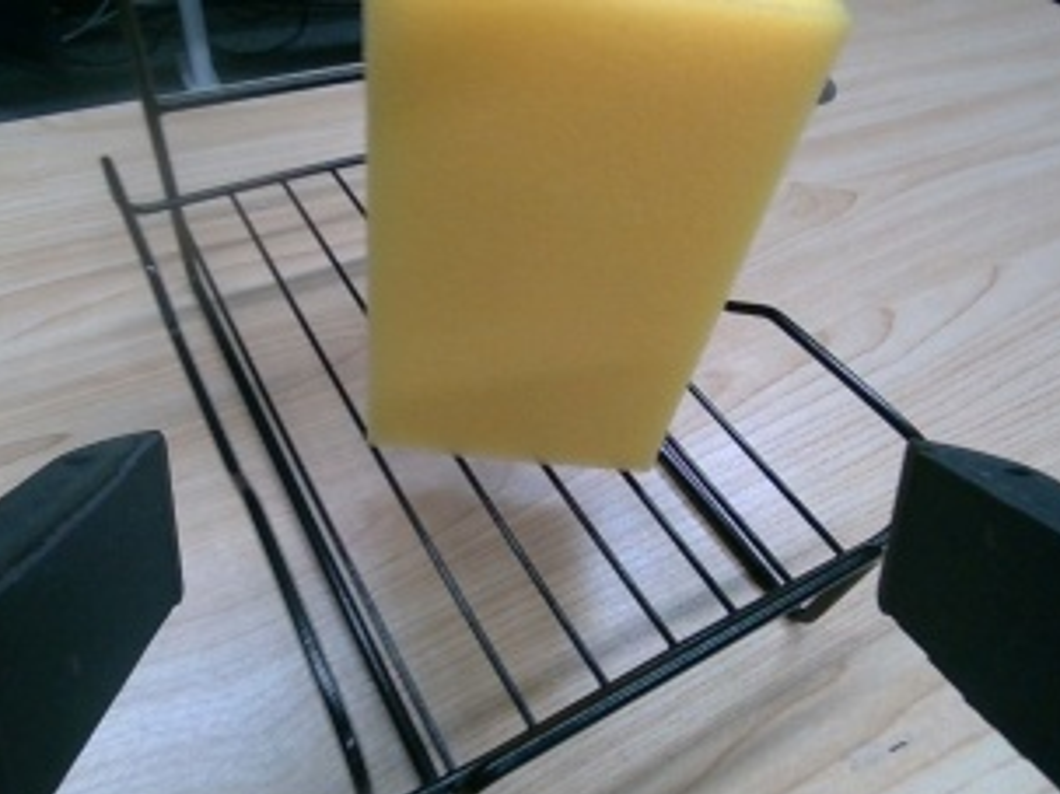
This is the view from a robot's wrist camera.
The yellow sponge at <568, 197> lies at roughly five inches from the camera.
